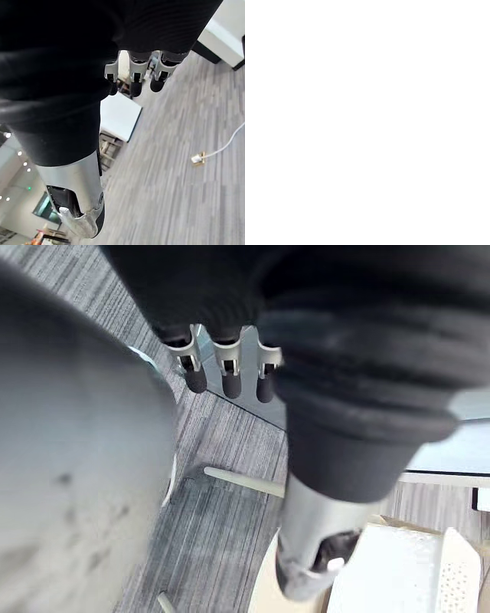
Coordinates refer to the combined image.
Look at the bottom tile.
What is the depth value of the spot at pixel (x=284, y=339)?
Approx. 6 centimetres

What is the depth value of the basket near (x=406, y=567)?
Approx. 30 centimetres

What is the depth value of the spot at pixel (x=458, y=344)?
Approx. 4 centimetres

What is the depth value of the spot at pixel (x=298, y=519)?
Approx. 8 centimetres

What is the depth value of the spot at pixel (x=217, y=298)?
Approx. 7 centimetres

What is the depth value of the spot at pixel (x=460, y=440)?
Approx. 50 centimetres

